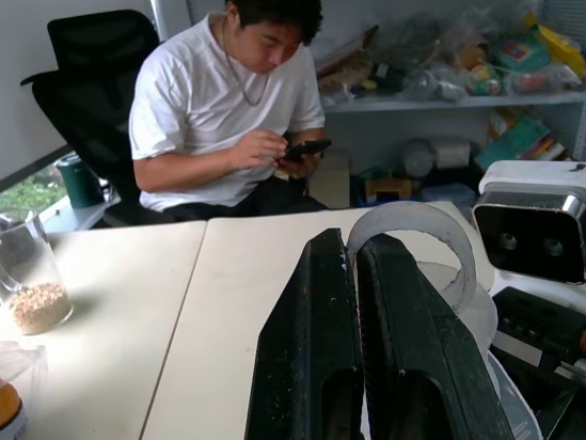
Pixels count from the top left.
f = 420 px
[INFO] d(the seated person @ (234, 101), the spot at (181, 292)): 0.62m.
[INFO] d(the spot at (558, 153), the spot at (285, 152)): 1.02m.
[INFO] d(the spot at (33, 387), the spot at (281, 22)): 0.76m.
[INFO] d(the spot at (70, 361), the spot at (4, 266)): 0.12m.
